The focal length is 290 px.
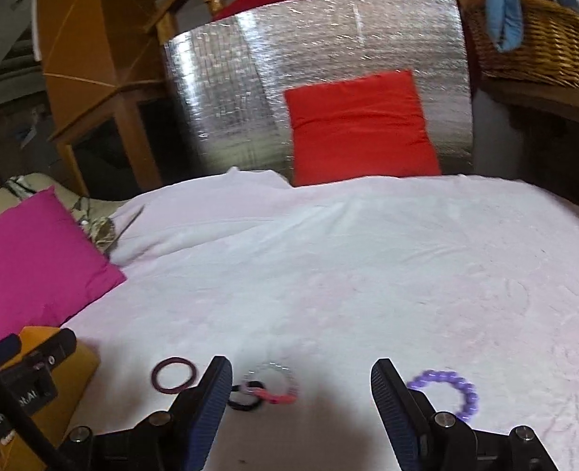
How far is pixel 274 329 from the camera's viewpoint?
296 mm

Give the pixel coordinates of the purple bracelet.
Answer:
(450, 395)

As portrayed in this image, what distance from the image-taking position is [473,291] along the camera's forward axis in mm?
269

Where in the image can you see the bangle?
(174,374)

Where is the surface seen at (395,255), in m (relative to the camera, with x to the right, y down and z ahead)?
(0.137, 0.023, 0.360)

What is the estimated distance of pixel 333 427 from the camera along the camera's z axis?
0.183 meters

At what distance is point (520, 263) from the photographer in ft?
0.944

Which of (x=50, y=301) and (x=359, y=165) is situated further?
(x=359, y=165)

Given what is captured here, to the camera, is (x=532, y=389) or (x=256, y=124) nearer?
(x=532, y=389)

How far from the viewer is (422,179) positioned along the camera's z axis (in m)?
0.595

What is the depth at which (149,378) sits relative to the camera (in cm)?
26.9

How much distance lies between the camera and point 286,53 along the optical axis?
0.823 meters

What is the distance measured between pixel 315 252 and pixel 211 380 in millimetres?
329

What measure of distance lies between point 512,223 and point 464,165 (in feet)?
2.013

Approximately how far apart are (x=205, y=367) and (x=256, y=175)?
0.488 metres

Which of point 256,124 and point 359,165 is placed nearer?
point 359,165

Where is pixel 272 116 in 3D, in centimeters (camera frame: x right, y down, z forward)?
(-6.1, -41.3, 94.6)

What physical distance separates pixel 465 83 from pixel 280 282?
89.1cm

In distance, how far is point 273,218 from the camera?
565 mm

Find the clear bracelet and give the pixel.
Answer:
(271, 385)
